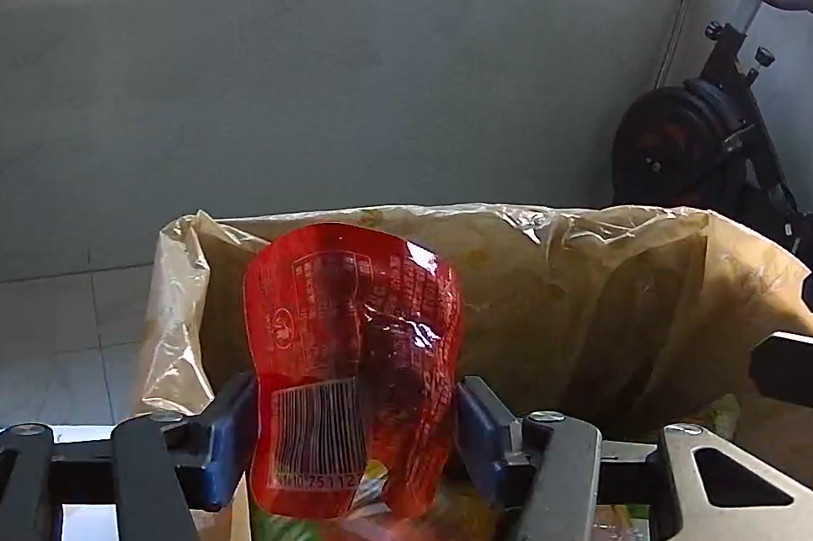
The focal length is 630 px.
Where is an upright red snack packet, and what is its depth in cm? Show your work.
Pixel: (355, 369)
Opposite edges: (253, 373), (456, 369)
Apparent size = √((456 - 253)² + (373 - 369)²) = 203 px
Real size ≈ 4.5 cm
Depth = focal length × real size / apparent size = 630 × 4.5 / 203 = 14.0 cm
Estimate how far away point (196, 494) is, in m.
0.09
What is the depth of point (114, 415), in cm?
105.6
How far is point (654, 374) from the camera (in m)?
0.33
